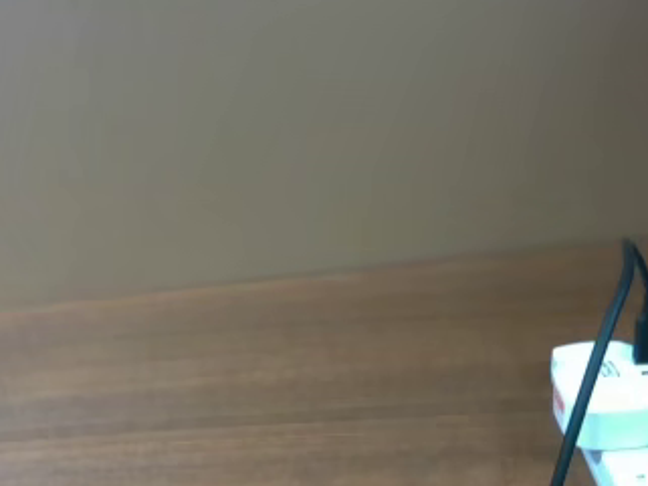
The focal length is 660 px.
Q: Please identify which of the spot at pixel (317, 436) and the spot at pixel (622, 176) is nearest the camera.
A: the spot at pixel (317, 436)
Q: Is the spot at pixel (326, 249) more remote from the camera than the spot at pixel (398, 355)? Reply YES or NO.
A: YES
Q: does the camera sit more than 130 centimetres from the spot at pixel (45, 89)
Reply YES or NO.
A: NO
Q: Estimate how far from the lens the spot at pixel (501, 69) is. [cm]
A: approximately 57.4 centimetres
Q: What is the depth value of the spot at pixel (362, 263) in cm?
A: approximately 64.1 centimetres
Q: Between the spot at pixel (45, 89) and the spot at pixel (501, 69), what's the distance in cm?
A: approximately 40.2 centimetres
